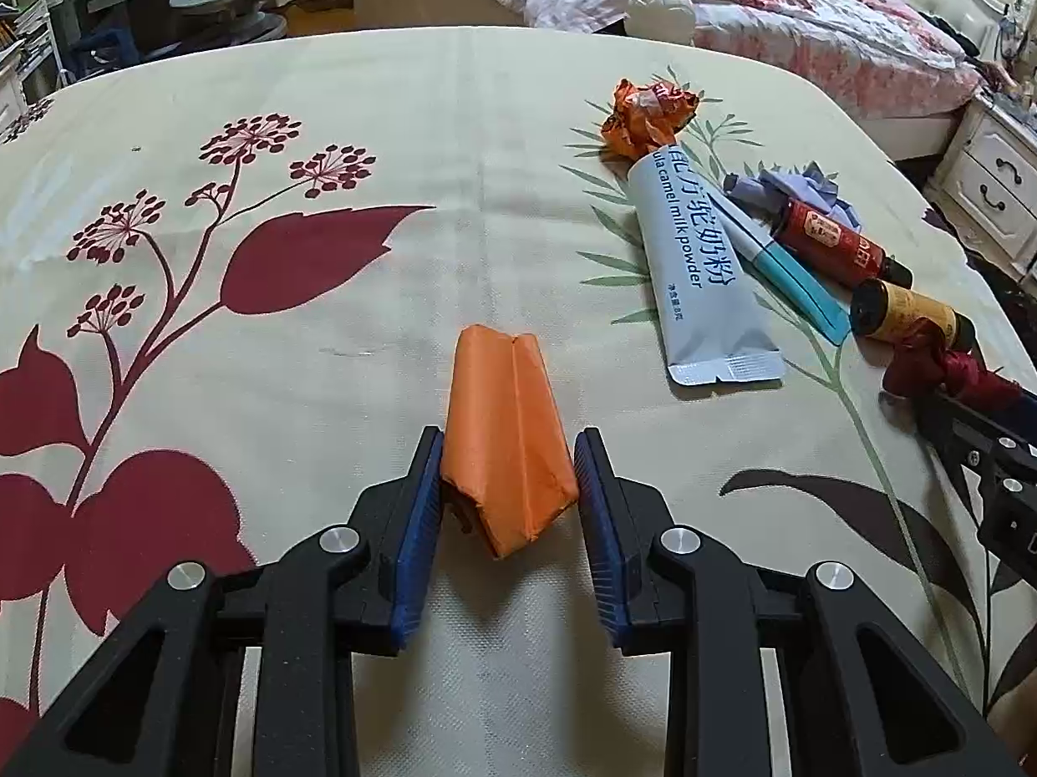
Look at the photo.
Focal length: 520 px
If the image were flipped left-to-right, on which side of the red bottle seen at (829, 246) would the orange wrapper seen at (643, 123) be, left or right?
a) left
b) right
b) right
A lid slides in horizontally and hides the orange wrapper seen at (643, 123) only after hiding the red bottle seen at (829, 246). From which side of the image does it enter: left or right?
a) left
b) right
b) right
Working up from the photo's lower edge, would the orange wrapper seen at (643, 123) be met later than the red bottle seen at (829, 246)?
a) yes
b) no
a) yes
